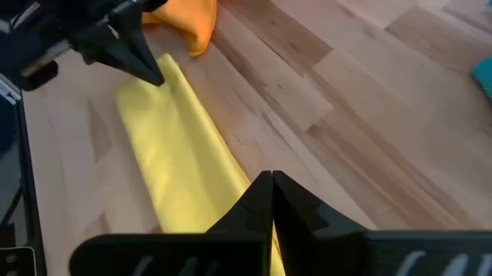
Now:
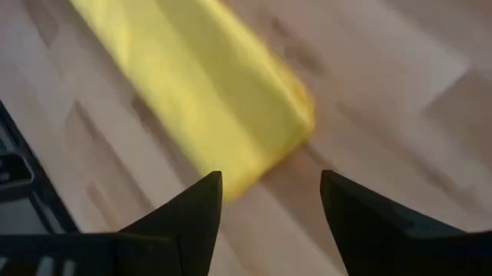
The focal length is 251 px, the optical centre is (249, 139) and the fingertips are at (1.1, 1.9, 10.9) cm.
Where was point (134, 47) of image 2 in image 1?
[168, 190]
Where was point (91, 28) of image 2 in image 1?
[138, 163]
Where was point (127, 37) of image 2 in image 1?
[166, 182]
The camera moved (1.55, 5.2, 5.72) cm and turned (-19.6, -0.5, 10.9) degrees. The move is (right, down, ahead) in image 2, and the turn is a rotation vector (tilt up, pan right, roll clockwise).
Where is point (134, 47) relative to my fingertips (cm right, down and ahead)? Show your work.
In image 1: (168, 190)
Lens distortion: small
Without the rotation = (168, 190) rotated by (19.6, 0.5, -10.9) degrees = (175, 118)
Disparity in y = 118 − 47 = 71 px
Pixels from centre = 118 − 139 = -21 px
Depth = (focal length × move down − pixels from centre × move ahead) / disparity = (251 × 5.2 − (-21) × 5.72) / 71 = (1305.2 − (-120.12)) / 71 = 1425.32 / 71 = 20.1 cm
Right of the camera ≈ -9.4 cm
Down from the camera ≈ -7.4 cm
Offset = (right, down, depth) − fingertips = (-9.4, -7.4, 20.1) − (1.1, 1.9, 10.9) = (-10.5, -9.3, 9.2) cm
Would the fingertips close on that exact spot? no
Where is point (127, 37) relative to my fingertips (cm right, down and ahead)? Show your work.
In image 1: (166, 182)
Lens distortion: small
Without the rotation = (166, 182) rotated by (19.6, 0.5, -10.9) degrees = (171, 110)
Disparity in y = 110 − 37 = 73 px
Pixels from centre = 110 − 139 = -29 px
Depth = (focal length × move down − pixels from centre × move ahead) / disparity = (251 × 5.2 − (-29) × 5.72) / 73 = (1305.2 − (-165.88)) / 73 = 1471.08 / 73 = 20.2 cm
Right of the camera = (x − centre x) × depth / focal length = (127 − 249) × 20.2 / 251 = -9.8 cm
Down from the camera = (y − centre y) × depth / focal length = (37 − 139) × 20.2 / 251 = -8.2 cm
Offset = (right, down, depth) − fingertips = (-9.8, -8.2, 20.2) − (1.1, 1.9, 10.9) = (-10.9, -10.1, 9.3) cm
Would the fingertips close on that exact spot? no
